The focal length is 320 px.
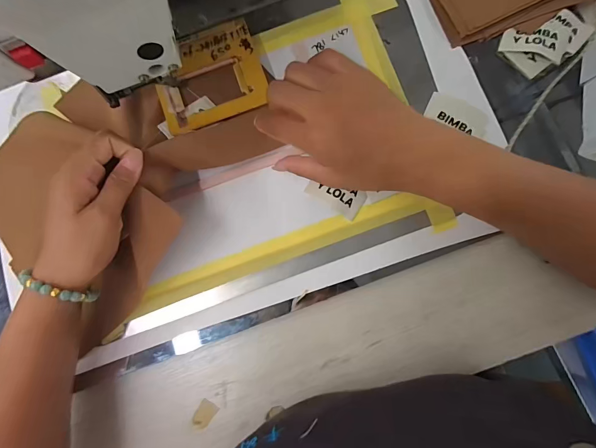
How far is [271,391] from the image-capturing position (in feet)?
1.07

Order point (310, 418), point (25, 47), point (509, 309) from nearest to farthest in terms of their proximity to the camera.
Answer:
point (25, 47)
point (310, 418)
point (509, 309)

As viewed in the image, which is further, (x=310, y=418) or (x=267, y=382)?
(x=267, y=382)

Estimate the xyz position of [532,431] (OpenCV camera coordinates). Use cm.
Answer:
(14.3, 12.6, 20.7)

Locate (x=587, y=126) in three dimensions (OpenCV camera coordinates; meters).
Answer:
(0.352, -0.119, 0.394)

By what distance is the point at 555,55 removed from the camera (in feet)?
1.03

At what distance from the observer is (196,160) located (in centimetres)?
30.5

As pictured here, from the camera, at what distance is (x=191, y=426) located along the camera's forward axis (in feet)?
1.05

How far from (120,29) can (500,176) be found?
28.0 centimetres

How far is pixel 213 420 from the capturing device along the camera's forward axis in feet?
1.05

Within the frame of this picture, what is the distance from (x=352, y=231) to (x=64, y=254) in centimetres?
23.7

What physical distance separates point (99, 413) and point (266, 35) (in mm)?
420

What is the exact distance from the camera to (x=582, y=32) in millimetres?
321

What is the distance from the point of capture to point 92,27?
187mm

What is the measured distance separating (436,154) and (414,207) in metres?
0.10

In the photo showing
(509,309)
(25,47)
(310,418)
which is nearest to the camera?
(25,47)

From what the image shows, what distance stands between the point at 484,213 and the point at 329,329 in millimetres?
174

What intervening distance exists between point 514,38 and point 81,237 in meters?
0.44

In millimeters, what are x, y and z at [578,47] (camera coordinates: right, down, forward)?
(278, -176, 317)

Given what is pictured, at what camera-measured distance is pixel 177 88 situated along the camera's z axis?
317 mm

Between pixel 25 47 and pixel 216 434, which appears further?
pixel 216 434

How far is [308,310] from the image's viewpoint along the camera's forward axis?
32.9 centimetres
